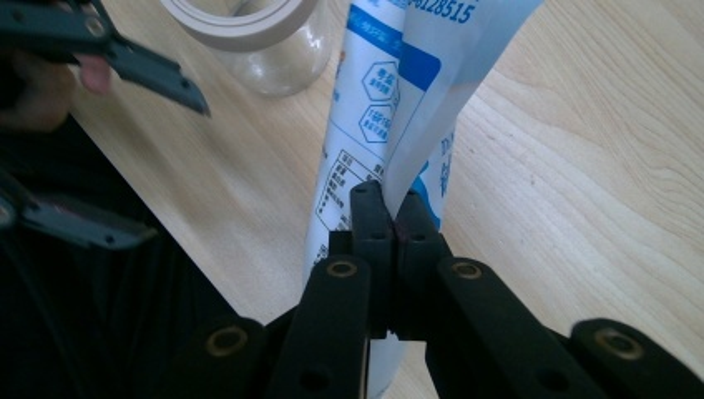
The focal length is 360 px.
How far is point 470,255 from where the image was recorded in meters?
0.25

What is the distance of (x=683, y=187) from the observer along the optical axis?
25.0cm

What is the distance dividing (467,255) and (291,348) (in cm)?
21.7

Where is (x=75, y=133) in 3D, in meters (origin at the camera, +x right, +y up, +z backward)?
(-0.205, 0.049, -0.267)

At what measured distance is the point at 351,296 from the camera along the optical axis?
6.5cm

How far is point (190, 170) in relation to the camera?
0.25 m

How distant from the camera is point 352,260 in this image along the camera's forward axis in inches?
2.98

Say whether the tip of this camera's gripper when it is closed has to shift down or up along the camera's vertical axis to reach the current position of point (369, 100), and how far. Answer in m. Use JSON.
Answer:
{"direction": "up", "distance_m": 0.041}

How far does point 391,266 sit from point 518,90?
0.721 feet

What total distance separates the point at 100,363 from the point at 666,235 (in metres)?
0.42

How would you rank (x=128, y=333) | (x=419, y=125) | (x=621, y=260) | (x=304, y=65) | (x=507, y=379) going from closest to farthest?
(x=507, y=379) → (x=419, y=125) → (x=304, y=65) → (x=621, y=260) → (x=128, y=333)

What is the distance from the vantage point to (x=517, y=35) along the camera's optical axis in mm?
253

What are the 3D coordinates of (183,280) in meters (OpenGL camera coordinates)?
(-0.140, -0.067, -0.300)

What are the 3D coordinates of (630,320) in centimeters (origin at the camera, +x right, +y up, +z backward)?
(19.4, -8.4, -24.9)

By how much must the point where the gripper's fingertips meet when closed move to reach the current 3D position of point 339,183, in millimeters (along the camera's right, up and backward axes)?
(-14, 13, -33)

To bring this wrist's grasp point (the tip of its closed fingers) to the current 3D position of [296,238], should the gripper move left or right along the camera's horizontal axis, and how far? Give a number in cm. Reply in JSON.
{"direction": "left", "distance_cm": 4.7}

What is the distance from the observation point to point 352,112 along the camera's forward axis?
13.2 centimetres

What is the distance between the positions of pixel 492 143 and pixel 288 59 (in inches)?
5.84

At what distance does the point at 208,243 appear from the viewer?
250 mm

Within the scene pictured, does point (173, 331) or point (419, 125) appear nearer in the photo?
point (419, 125)

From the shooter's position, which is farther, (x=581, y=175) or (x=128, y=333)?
(x=128, y=333)

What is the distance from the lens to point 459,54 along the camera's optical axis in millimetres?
77

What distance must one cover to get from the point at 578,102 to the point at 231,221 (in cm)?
25.6

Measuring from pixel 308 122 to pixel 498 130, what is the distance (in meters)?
0.13

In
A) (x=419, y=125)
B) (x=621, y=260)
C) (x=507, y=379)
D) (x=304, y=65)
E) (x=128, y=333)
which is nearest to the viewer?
(x=507, y=379)

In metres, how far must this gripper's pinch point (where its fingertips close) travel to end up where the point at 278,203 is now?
0.15

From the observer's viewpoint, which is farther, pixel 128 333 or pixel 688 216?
pixel 128 333
